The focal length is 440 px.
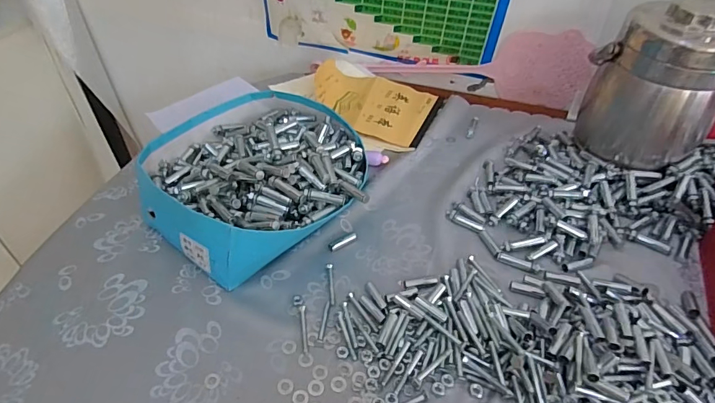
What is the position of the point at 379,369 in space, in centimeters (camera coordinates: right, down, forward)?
(2.2, 17.5, 46.2)

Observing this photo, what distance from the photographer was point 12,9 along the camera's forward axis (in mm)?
980

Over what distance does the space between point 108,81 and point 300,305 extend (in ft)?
3.306

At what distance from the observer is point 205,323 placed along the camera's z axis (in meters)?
0.495

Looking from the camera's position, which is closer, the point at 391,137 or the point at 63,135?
the point at 391,137

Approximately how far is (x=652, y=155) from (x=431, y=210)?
326mm

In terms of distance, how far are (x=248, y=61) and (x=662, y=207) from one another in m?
0.845

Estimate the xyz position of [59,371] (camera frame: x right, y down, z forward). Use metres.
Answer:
(-0.314, 0.179, 0.440)

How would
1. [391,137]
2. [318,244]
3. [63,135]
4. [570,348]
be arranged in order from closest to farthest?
[570,348] → [318,244] → [391,137] → [63,135]

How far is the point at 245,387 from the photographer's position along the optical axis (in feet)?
1.456

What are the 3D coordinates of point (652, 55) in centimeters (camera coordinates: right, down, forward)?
(37.8, -18.8, 60.3)

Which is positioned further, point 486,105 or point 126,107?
point 126,107

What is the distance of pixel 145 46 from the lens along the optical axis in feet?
3.613

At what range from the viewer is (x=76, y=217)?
60.5 centimetres

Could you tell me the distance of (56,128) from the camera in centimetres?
113.8

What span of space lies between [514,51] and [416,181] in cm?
34.1

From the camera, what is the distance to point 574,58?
2.620ft

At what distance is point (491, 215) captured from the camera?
62.7 centimetres

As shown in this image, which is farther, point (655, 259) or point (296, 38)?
point (296, 38)

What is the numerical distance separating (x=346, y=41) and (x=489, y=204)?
18.09 inches

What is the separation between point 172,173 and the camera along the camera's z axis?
59.9 centimetres

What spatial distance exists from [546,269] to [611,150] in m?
0.237

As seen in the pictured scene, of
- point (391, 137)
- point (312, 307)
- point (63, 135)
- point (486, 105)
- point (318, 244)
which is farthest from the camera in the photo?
point (63, 135)
